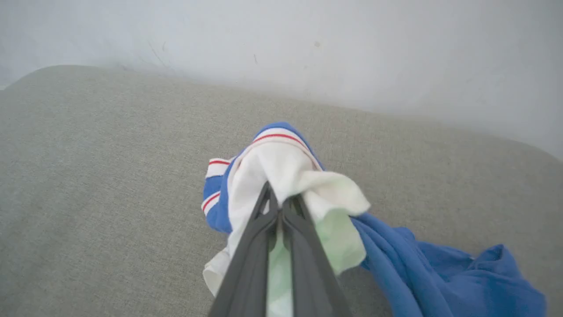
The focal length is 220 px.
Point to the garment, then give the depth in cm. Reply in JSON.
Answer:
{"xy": [286, 167], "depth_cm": 9.9}

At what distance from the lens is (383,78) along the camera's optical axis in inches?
15.82

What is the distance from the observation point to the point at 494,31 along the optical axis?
28.8 centimetres

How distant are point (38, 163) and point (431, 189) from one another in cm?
51.7

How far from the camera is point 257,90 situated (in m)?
0.52

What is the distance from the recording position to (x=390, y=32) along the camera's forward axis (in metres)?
0.34

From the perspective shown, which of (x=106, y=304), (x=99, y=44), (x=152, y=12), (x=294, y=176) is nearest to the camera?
(x=294, y=176)

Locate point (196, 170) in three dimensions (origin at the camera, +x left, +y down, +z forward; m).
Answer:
(0.102, 0.015, 0.272)

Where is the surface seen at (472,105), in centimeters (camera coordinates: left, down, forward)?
(-35.6, -9.7, 38.6)

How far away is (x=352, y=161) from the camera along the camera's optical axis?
0.29 metres

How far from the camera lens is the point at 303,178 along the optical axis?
9.7 centimetres

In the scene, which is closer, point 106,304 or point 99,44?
point 106,304

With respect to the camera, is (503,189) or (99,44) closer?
(503,189)

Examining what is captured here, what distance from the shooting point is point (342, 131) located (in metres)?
0.33

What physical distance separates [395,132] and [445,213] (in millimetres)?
134

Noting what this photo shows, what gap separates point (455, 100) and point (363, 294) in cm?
39.1

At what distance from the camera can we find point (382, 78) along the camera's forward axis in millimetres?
402

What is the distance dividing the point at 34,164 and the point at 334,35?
48.7 cm
